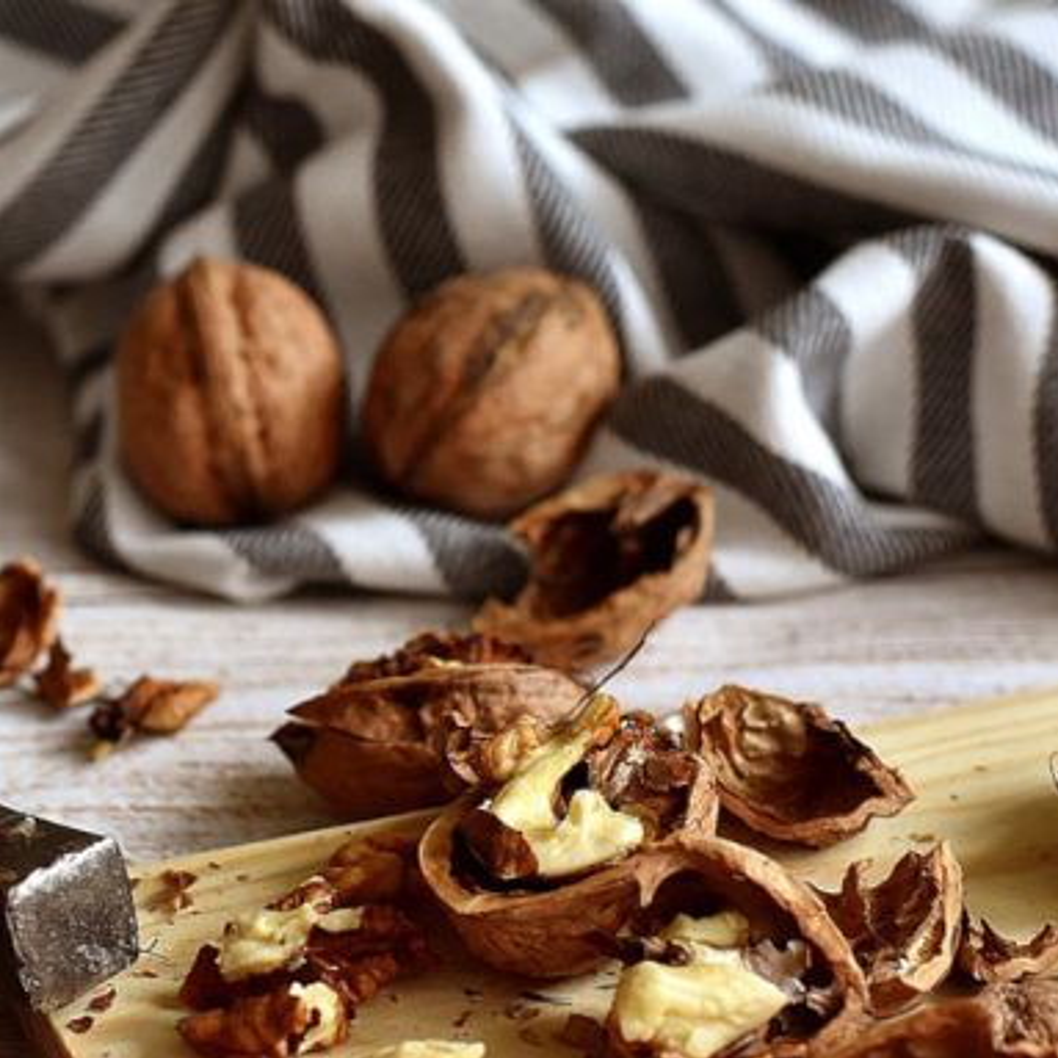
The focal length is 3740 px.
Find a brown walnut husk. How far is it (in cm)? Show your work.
Position in the image: (415, 719)
Edge pixels: (294, 769), (562, 672)
Apparent size = √((562 − 294)² + (769 − 672)²) = 285 px
Actual size ≈ 4.2 cm
Distance from the camera = focal length × actual size ÷ apparent size = 3740 × 4.2 ÷ 285 = 55.1 cm
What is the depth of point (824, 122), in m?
0.651
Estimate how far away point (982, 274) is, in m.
0.631
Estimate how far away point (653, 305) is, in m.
0.676
